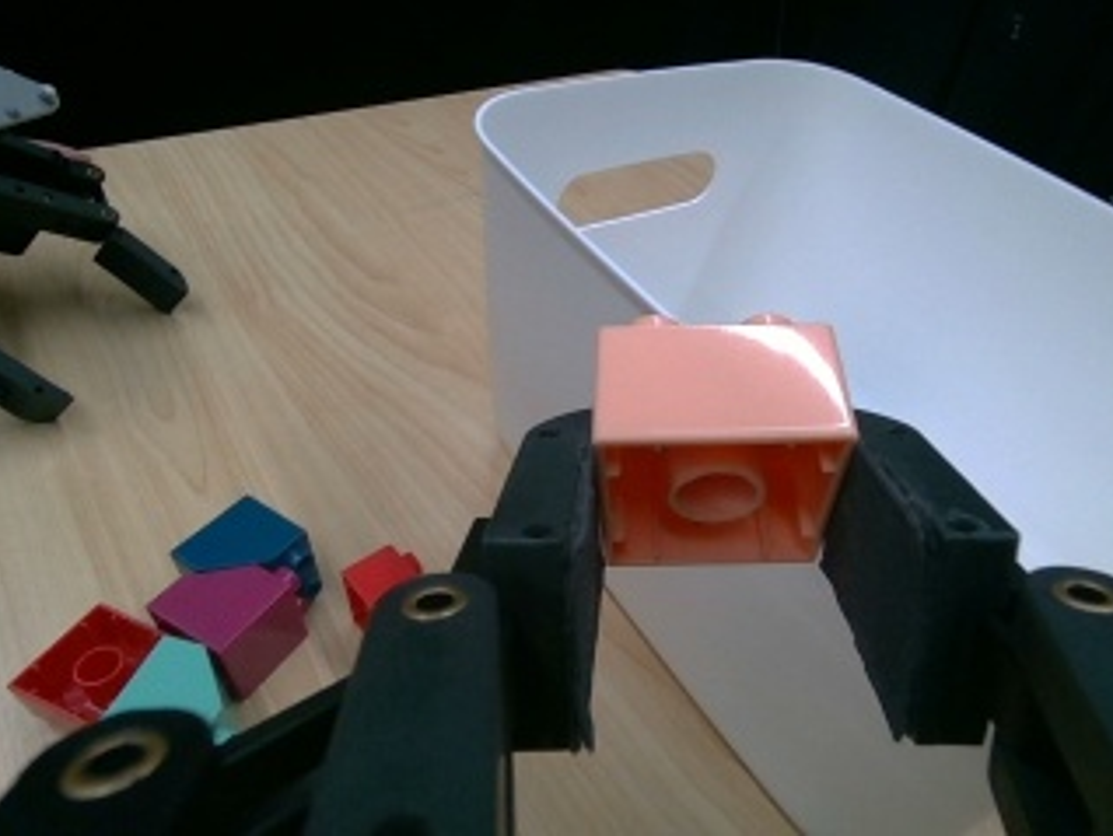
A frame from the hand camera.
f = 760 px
**Question:** If a tape measure were stretched from the red block near 68,683 to the blue block near 250,536, which way would it unroll in the image, left or right?
**Answer:** Right

**Question:** If a tool sweeps the pink block near 236,610 rightward in the camera image, does the pink block near 236,610 get closer to the red block near 68,683?
**Answer:** No

**Question:** If you swept your gaze across the photo from one side edge to the other, which edge, left or right, should you start from to reach the pink block near 236,610 as late as possible?
**Answer:** Right

**Question:** A scanner reads this picture one horizontal line at a time, beginning with the top line. Which of the blue block near 250,536 or the red block near 68,683 does it reach first?
**Answer:** The blue block

**Question:** Of the two sideways gaps around the light teal block near 173,683, is the gap to the left border the smaller one?
**Answer:** Yes

